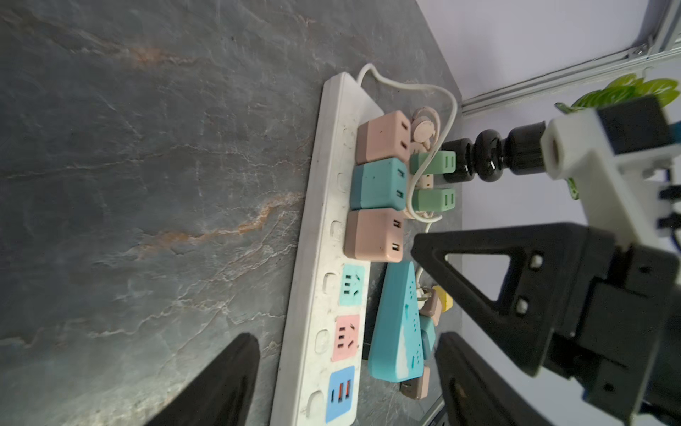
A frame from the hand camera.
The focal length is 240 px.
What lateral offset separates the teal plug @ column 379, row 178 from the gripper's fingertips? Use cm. Probably 3.1 cm to the right.
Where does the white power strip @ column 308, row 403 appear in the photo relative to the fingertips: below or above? The white power strip @ column 308, row 403 appears below the fingertips in the photo.
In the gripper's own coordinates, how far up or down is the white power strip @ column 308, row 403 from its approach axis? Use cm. Shift 10.9 cm down.
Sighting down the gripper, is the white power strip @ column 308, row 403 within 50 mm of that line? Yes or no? no
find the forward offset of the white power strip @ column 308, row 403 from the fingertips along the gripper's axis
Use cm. About 3.4 cm, forward only.
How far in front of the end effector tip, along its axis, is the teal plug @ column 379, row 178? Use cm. The teal plug @ column 379, row 178 is 13.3 cm ahead.
